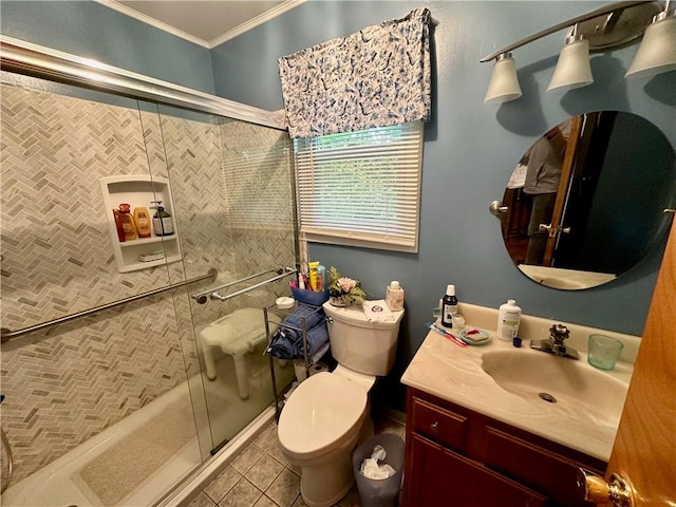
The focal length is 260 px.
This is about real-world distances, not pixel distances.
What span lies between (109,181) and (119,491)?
1660 mm

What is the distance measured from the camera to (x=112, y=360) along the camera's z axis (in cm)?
162

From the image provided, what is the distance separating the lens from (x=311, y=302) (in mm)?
1637

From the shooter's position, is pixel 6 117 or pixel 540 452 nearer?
pixel 540 452

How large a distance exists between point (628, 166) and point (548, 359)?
768 millimetres

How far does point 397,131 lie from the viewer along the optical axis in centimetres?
133

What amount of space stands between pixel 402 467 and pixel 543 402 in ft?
2.22

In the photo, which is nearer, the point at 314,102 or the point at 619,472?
the point at 619,472

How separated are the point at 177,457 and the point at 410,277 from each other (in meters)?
1.66

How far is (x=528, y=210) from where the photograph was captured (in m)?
1.12

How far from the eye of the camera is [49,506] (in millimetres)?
1231

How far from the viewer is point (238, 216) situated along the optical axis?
71.6 inches

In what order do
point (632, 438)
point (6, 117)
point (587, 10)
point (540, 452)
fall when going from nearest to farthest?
point (632, 438) < point (540, 452) < point (587, 10) < point (6, 117)

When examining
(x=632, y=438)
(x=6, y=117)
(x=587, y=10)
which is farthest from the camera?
(x=6, y=117)

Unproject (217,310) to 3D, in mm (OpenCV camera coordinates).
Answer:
(-717, 335, 1555)

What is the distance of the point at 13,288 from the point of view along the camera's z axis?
1274 millimetres

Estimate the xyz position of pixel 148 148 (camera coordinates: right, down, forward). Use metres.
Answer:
(-1.02, -0.57, 1.42)

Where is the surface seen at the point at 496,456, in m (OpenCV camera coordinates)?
(0.50, 0.64, 0.83)

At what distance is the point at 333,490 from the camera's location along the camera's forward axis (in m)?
1.25

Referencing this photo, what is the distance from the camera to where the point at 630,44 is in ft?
2.88

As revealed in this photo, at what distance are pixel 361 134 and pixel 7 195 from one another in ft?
5.70

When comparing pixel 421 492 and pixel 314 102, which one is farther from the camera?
pixel 314 102

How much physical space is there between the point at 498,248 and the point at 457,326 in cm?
40
